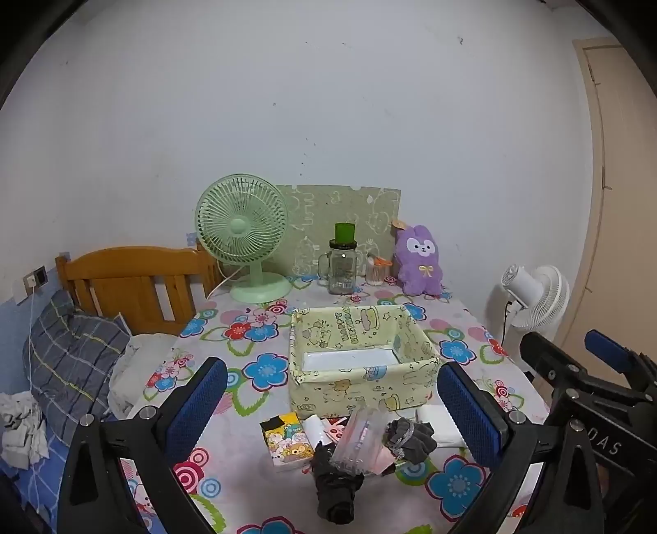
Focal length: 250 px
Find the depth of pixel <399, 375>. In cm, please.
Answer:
29.7
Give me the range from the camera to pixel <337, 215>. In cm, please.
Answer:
73.7
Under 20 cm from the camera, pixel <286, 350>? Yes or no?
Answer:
No.
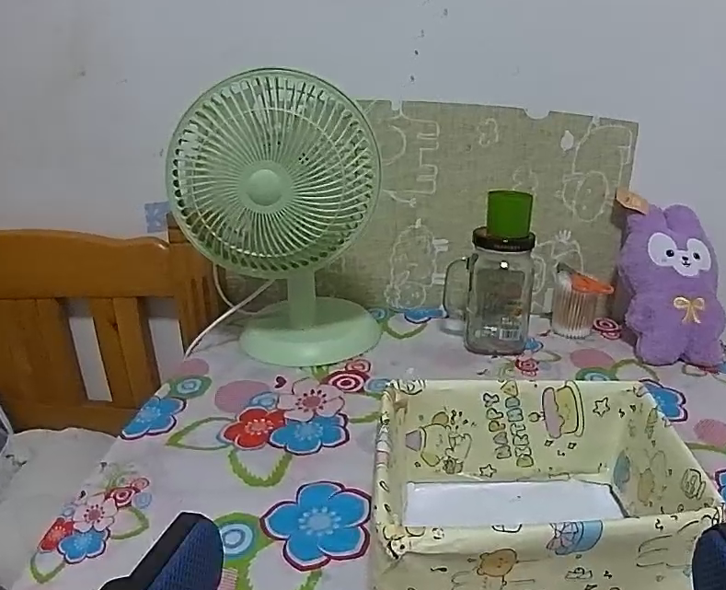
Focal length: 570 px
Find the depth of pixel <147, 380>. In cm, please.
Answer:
85.4
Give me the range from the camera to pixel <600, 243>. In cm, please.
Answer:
72.8
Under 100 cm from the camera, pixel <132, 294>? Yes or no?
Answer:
Yes.
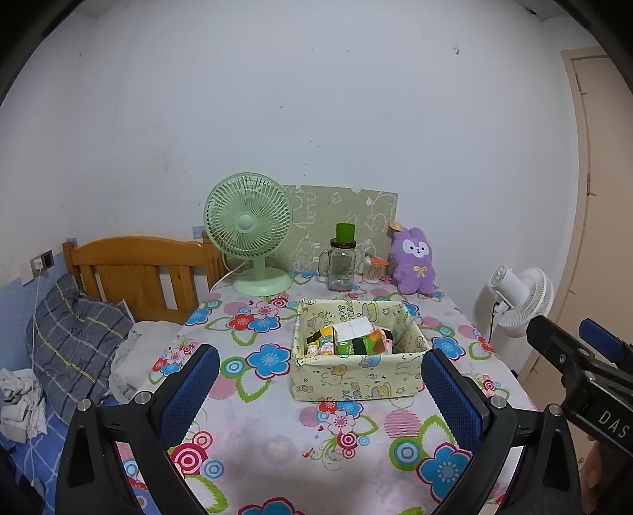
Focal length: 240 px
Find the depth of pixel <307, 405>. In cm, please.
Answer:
32.9
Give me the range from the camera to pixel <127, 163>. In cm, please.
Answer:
62.9
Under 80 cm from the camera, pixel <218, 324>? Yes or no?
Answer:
Yes.
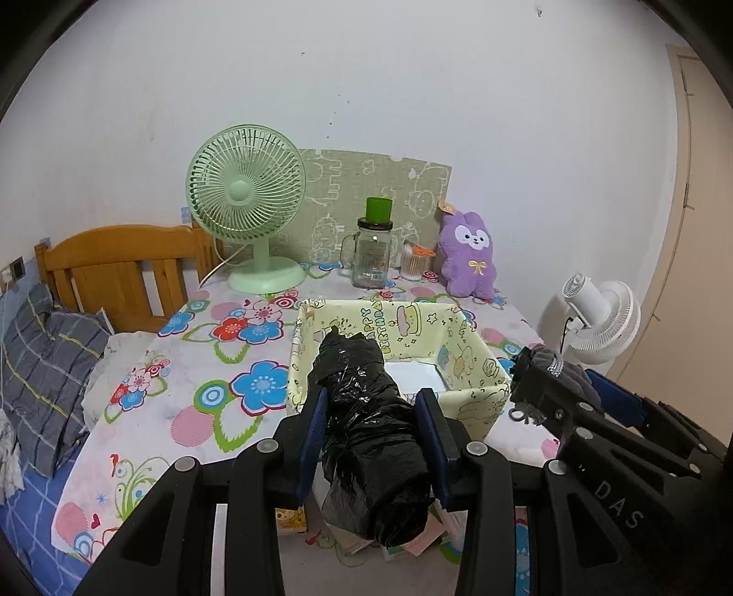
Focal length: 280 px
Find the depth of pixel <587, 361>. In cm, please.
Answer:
65.8
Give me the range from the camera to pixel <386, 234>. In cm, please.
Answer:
54.3
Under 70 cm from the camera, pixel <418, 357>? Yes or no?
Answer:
Yes.
